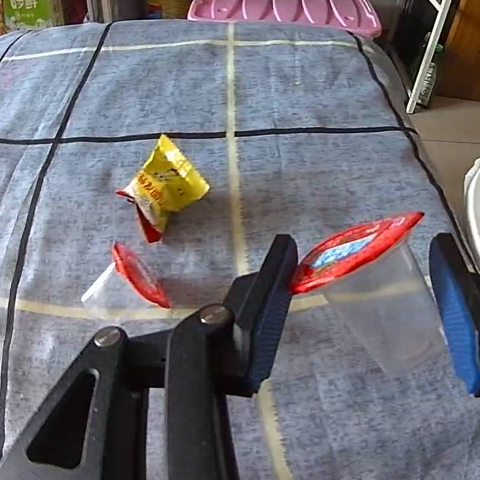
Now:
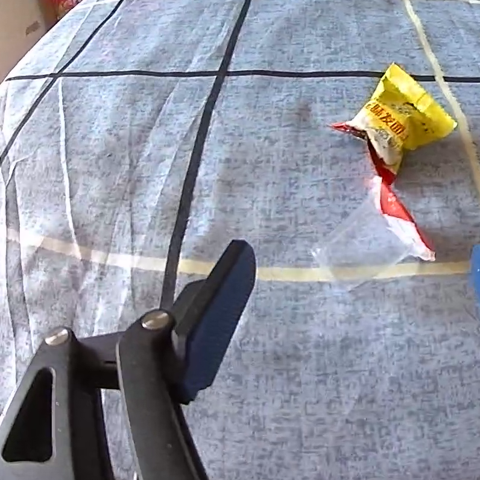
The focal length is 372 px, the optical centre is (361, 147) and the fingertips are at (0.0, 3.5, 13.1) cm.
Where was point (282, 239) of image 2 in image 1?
[77, 285]
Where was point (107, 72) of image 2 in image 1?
out of view
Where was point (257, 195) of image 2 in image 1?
[65, 250]
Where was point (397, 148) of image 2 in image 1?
[157, 212]
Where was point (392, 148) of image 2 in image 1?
[153, 212]
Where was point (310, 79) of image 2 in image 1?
[120, 143]
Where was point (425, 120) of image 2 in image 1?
[182, 185]
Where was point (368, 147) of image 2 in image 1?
[138, 210]
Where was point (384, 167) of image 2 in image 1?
[151, 227]
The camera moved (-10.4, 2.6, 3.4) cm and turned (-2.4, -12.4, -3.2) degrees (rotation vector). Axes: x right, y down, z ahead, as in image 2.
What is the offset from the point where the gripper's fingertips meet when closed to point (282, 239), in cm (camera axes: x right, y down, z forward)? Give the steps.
Match in image 1: (77, 285)
Lens distortion: too large to triangulate
Estimated depth ≈ 17.7 cm
Right of the camera ≈ -3.9 cm
Down from the camera ≈ 4.6 cm
From the fingertips = (right, down, depth) - fingertips = (-3.9, 4.6, 17.7) - (0.0, 3.5, 13.1) = (-3.9, 1.1, 4.6) cm
Is that point where the fingertips would close? no
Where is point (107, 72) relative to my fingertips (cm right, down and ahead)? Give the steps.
Match in image 1: out of view, so can't triangulate
Estimated depth ≈ 25.2 cm
Right of the camera ≈ -21.2 cm
Down from the camera ≈ -6.3 cm
From the fingertips = (right, down, depth) - fingertips = (-21.2, -6.3, 25.2) - (0.0, 3.5, 13.1) = (-21.2, -9.8, 12.1) cm
Is that point where the fingertips would close? no
